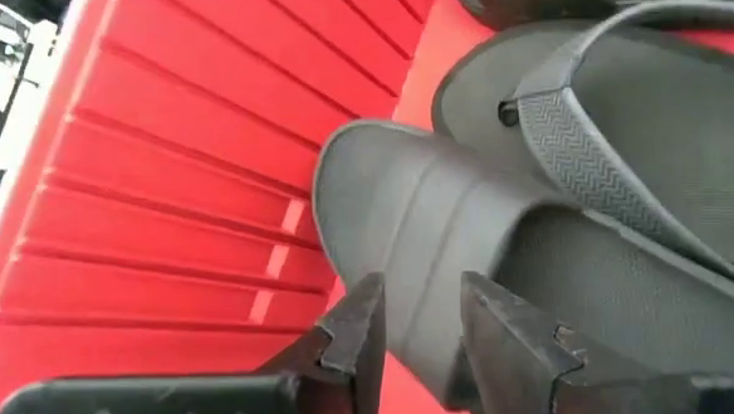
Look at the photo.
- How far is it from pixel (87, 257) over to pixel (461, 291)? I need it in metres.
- They're about 0.198m apart.
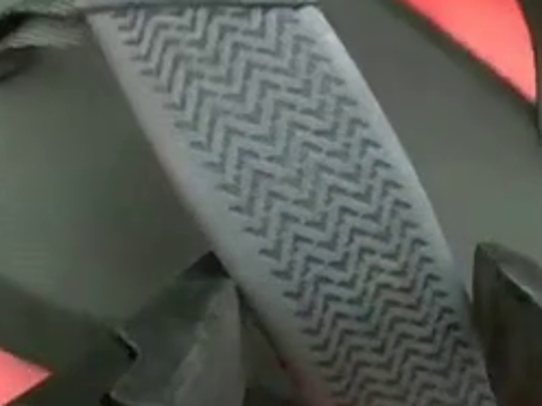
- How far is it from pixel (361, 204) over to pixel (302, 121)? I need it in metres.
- They're about 0.013m apart.
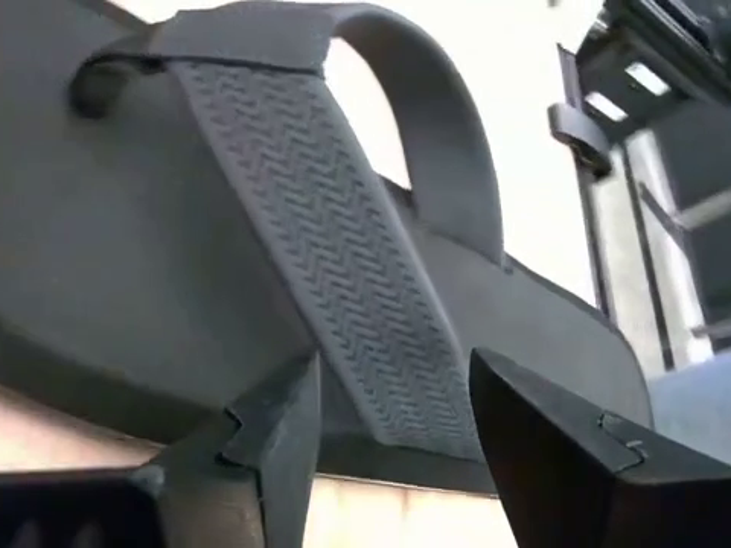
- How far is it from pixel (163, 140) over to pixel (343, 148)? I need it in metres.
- They're about 0.055m apart.
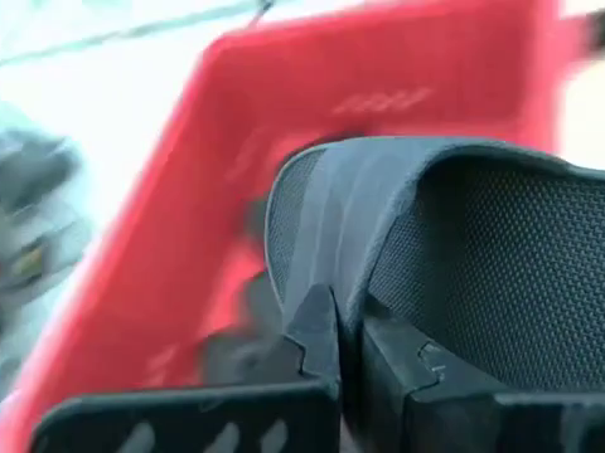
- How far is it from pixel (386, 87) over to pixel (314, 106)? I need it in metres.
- They're about 0.117m apart.
